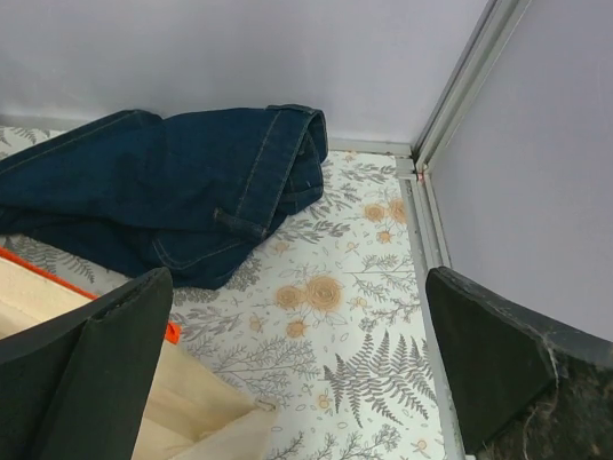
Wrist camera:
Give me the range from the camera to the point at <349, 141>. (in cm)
68.0 cm

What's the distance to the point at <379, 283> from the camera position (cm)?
54.9 cm

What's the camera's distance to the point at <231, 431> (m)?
0.200 m

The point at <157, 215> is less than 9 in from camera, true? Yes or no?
no

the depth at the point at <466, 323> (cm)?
11.7 cm

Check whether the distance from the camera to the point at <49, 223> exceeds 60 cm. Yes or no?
no

